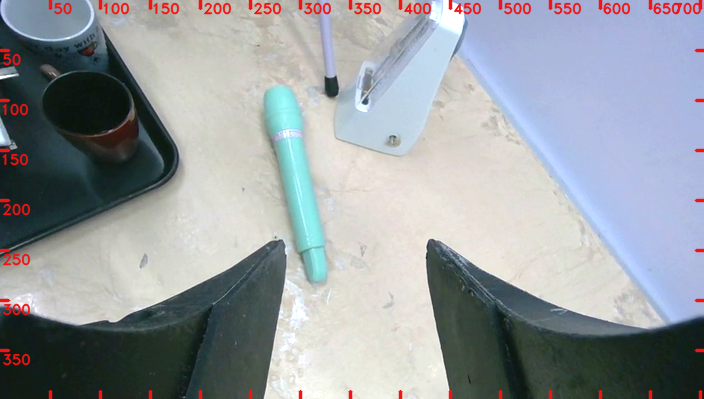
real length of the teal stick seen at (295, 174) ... 23.4 cm
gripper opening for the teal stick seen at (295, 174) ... 3.3 cm
